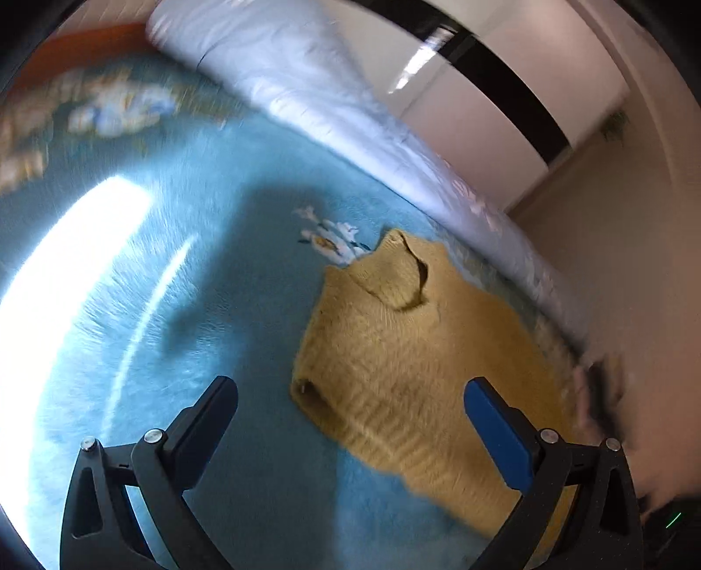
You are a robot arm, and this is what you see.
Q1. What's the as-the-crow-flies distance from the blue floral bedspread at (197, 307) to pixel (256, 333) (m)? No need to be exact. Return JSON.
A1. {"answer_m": 0.05}

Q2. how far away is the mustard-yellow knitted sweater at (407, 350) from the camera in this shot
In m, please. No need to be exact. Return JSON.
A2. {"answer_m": 0.23}

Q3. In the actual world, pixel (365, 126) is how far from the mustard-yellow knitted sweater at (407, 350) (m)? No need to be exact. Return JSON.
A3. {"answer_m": 0.51}

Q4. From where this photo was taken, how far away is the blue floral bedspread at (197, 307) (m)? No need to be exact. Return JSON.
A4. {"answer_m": 0.16}

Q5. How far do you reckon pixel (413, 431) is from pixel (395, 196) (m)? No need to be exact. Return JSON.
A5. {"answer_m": 0.45}

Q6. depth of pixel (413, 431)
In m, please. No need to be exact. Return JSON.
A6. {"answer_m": 0.17}

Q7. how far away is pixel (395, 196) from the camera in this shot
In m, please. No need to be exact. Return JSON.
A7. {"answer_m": 0.50}

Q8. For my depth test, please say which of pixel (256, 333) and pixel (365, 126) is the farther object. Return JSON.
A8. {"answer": "pixel (365, 126)"}

